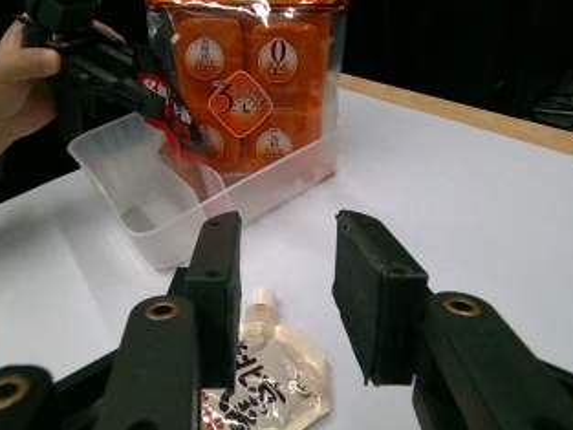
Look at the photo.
the point at (x=242, y=57) camera range: 35.8 centimetres
the point at (x=74, y=403) camera range: 6.2 centimetres
the point at (x=518, y=156) camera range: 39.1 centimetres
the point at (x=77, y=127) camera range: 35.2 centimetres
the point at (x=251, y=339) camera range: 25.6 centimetres
the point at (x=293, y=257) camera range: 32.8 centimetres
the point at (x=480, y=39) distance from viewpoint: 146.3 centimetres
Euclidean the point at (x=251, y=339)–the point at (x=242, y=57): 24.6 centimetres
